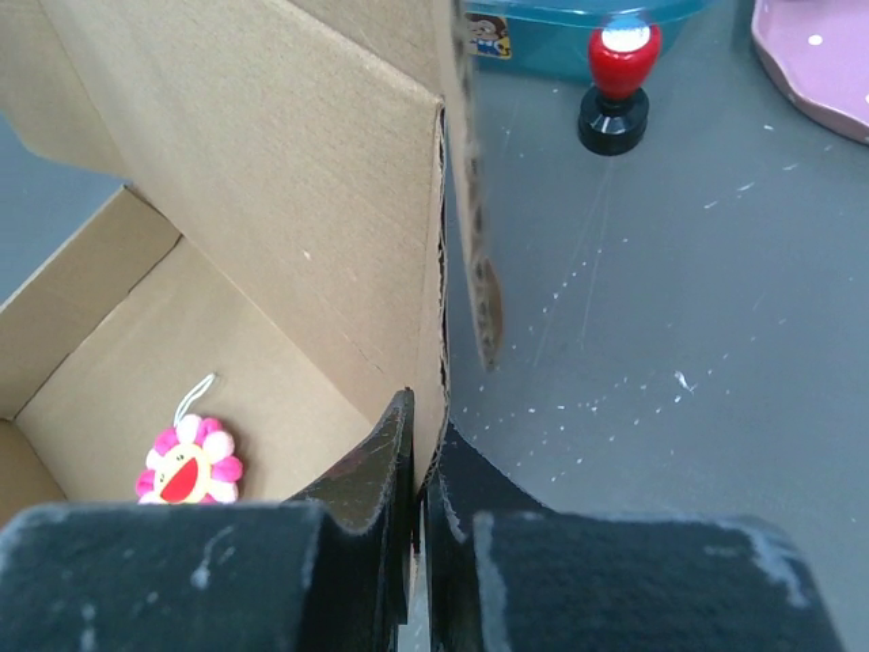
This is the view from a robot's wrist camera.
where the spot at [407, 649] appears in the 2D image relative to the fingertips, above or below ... Below
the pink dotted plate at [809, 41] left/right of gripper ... Right
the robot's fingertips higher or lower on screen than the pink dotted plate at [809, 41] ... Lower
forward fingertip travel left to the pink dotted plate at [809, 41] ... 251 mm
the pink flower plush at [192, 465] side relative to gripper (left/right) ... Left
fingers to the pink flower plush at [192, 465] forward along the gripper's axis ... 59 mm
